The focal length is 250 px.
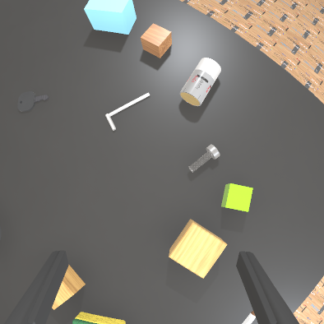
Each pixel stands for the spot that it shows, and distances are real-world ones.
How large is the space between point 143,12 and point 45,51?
146mm

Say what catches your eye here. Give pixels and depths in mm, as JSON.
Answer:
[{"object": "bolt", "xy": [205, 157], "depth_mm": 252}, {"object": "hex key", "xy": [122, 108], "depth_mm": 272}, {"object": "block", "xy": [237, 197], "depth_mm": 231}, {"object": "cube", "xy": [68, 287], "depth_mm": 217}, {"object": "battery", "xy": [201, 81], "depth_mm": 248}]

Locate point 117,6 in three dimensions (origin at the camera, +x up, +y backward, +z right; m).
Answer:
(0.182, -0.249, -0.051)

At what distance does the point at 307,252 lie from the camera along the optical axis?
240 millimetres

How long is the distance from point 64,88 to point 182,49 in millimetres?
154

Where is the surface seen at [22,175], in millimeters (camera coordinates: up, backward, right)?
(-16, -272, -171)

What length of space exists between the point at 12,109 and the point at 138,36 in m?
0.192

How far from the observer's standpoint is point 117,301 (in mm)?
245

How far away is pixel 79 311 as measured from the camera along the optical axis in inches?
9.62

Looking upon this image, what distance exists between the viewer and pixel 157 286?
24.5 cm

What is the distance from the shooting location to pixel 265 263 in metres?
0.242

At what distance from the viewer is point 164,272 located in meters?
0.247

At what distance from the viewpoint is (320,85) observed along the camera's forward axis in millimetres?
1160

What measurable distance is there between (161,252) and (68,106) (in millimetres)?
200

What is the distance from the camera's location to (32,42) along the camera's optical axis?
0.301m
